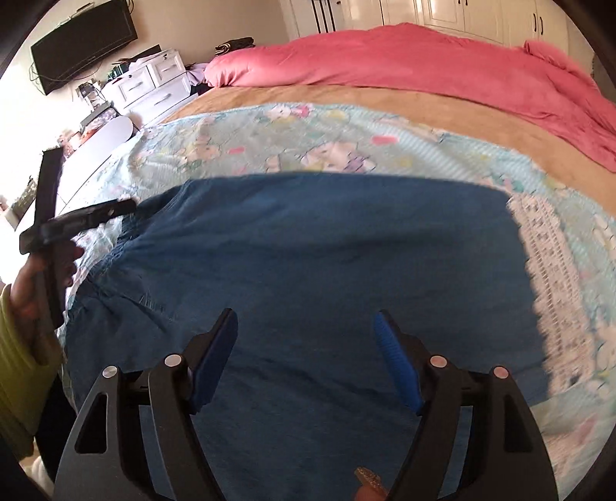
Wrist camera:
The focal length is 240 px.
Please compute the straight-line distance between the surface at (320, 134) and the surface at (322, 338). Use cm.
=> 27.6 cm
which one is more distant the blue denim pants at (308, 251) or the surface at (322, 338)
=> the blue denim pants at (308, 251)
Farther one, the surface at (261, 157) or the surface at (259, 64)?
=> the surface at (259, 64)
What's the depth of the surface at (454, 121) in this frame in cm?
=> 29.1 cm
